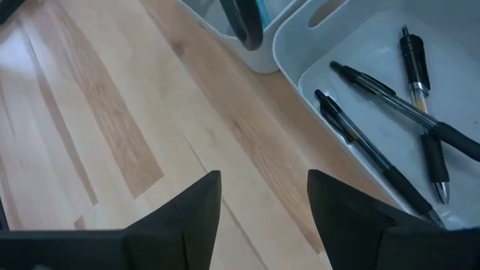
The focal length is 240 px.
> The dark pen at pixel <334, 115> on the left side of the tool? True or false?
false
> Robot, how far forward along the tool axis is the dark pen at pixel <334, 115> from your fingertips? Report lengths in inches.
4.3 in
